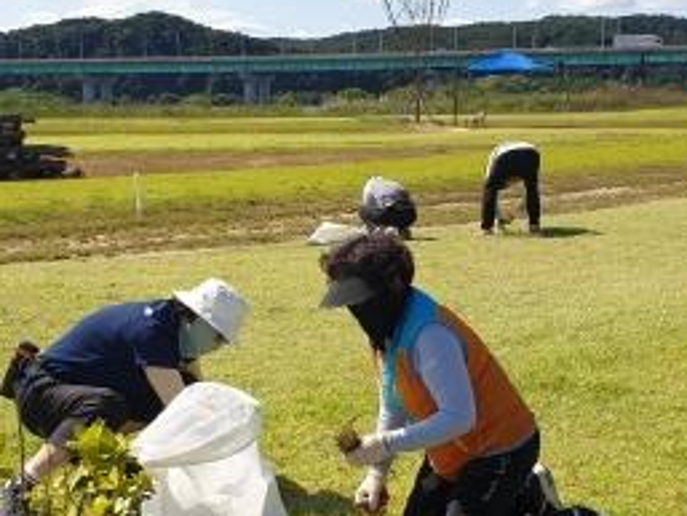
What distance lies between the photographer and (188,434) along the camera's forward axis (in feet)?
14.8

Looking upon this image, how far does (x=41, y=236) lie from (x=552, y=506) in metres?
14.5

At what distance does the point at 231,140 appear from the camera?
160ft

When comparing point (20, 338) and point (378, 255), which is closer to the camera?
point (378, 255)

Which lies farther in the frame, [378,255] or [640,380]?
[640,380]

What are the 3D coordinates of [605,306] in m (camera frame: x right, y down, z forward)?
(2.19, 0.41, 10.16)

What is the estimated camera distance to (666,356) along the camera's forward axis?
8.44 metres

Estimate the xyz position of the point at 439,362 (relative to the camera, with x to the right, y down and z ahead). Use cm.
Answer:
(37, 40, 465)

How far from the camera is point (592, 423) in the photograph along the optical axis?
7.19 metres

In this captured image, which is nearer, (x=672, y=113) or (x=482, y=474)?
(x=482, y=474)

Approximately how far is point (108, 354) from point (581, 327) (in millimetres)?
4781

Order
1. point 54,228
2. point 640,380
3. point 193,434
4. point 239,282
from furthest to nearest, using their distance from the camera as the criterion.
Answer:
point 54,228 > point 239,282 > point 640,380 > point 193,434

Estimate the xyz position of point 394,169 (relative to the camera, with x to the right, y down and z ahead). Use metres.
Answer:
(1.16, -2.03, 28.03)

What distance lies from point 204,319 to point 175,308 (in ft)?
0.77

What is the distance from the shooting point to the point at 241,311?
5424 mm

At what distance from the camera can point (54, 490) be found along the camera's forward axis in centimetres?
267

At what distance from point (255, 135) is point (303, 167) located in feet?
74.5

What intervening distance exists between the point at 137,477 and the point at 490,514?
2616mm

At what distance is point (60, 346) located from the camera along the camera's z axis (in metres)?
5.64

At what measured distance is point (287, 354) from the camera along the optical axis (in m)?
8.86

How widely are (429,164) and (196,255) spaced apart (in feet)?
53.8

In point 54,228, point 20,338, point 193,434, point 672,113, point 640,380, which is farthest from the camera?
point 672,113

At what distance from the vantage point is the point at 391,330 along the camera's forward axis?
4.83 meters
